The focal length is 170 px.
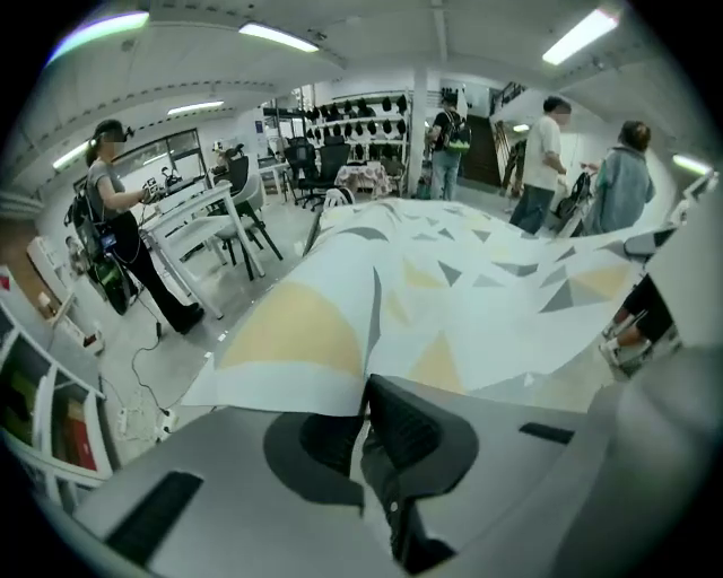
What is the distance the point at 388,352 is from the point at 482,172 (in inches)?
240.42

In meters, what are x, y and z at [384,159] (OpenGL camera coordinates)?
(0.321, 2.277, -2.528)

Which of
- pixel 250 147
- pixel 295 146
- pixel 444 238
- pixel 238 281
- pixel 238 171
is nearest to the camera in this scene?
pixel 444 238

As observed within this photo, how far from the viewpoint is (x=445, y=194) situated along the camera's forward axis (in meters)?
2.285

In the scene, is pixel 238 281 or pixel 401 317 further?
pixel 238 281

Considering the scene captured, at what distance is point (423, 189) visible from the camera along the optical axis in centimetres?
262.2

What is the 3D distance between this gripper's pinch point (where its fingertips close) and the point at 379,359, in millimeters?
93

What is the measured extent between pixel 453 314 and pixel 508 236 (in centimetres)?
43.4

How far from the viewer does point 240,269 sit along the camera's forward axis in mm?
1478

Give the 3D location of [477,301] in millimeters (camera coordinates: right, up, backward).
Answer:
(187, -19, -259)

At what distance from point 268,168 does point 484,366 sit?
3.992m

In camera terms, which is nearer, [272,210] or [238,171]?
[238,171]

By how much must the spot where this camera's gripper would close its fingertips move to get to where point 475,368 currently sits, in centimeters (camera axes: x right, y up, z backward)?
(12.7, -4.3, -7.1)

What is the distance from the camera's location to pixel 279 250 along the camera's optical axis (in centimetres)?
171.8

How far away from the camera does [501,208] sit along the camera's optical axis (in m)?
2.862

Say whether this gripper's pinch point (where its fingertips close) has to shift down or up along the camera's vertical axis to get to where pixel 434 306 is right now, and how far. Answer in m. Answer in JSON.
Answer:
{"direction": "up", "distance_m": 0.029}

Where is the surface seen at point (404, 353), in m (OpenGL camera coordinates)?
(0.048, -0.078, -0.202)

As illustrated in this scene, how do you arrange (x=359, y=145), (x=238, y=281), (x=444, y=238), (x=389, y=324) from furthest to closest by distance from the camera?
(x=359, y=145) → (x=238, y=281) → (x=444, y=238) → (x=389, y=324)

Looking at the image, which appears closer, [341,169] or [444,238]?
[444,238]

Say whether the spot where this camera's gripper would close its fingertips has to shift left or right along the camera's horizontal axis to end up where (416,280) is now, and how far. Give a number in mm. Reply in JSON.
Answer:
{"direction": "right", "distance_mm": 81}

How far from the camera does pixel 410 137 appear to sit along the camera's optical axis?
2.498m

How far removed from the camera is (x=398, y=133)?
2.256m

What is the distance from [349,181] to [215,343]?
6.891 feet

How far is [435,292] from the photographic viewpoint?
0.903ft

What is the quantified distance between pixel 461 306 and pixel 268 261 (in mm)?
1764

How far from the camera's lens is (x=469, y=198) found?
10.001 ft

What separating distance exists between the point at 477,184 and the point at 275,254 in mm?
5253
